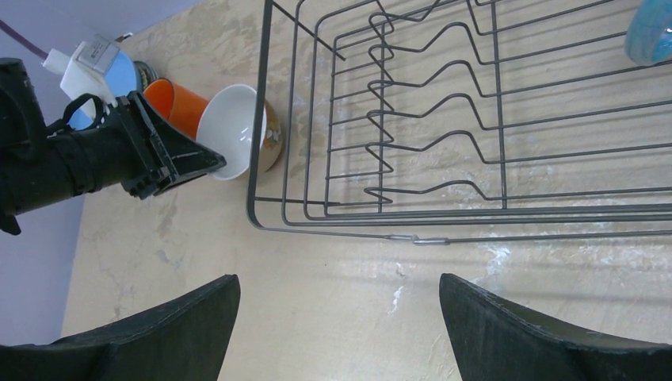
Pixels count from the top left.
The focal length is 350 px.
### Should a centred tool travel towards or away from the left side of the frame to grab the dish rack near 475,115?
away from

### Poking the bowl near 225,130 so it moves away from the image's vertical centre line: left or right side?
right

